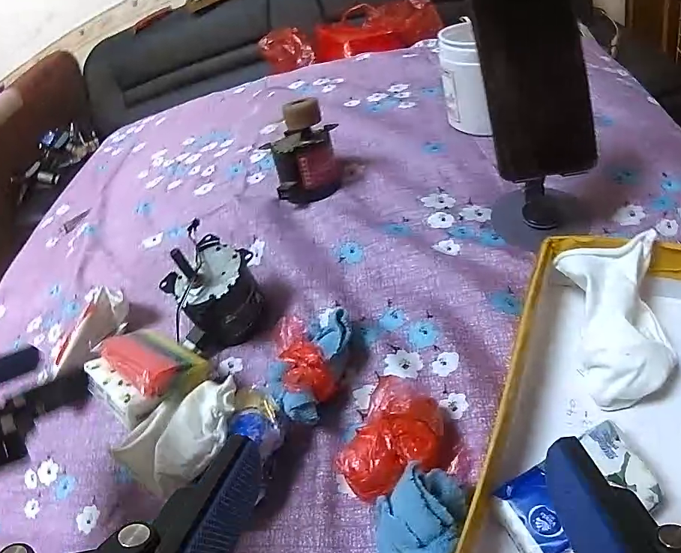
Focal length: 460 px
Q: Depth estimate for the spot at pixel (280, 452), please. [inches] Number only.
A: 10.6
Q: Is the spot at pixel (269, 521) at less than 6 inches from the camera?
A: no
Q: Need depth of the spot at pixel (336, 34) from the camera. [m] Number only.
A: 1.154
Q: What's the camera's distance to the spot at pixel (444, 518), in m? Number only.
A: 0.177
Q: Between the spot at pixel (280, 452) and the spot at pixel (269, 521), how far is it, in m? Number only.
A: 0.045
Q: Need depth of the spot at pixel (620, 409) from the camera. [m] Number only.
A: 0.220
